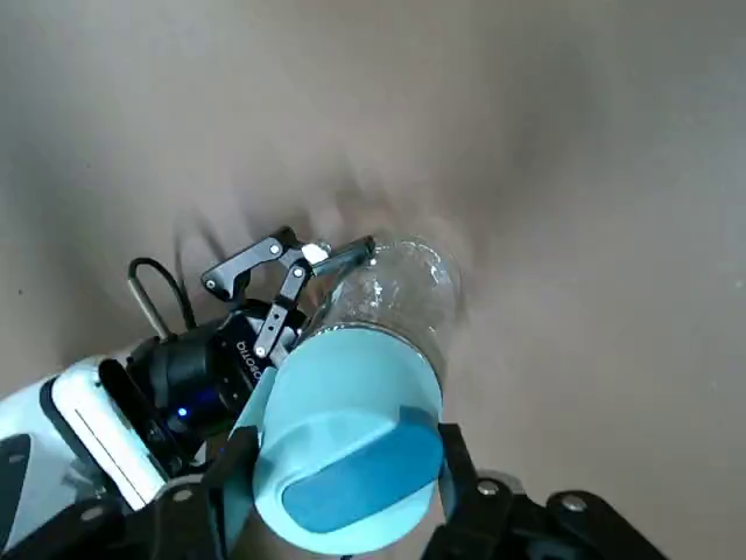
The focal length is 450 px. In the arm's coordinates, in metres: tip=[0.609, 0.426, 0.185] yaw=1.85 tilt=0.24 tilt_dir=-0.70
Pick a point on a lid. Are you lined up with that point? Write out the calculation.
Lid: pixel (351, 391)
Spot straight below the gripper: (349, 440)
Error right in the picture ≈ 0.003 m
Error up in the picture ≈ 0.024 m
Picture right, in the arm's axes = (cos(yaw), sin(yaw)) = (cos(1.85), sin(1.85)) = (-0.276, 0.961)
Picture up, in the arm's axes = (-sin(yaw), cos(yaw)) = (-0.961, -0.276)
Move = error right * picture right + error up * picture up = 0.003 * (-0.276, 0.961) + 0.024 * (-0.961, -0.276) = (-0.024, -0.004) m
Goal = tip + move = (0.609, 0.426) + (-0.024, -0.004) = (0.585, 0.422) m
Length of the move = sqrt((-0.024)^2 + (-0.004)^2) = 0.024 m
Lined up (within 0.02 m)? 0.024 >= 0.02, so no
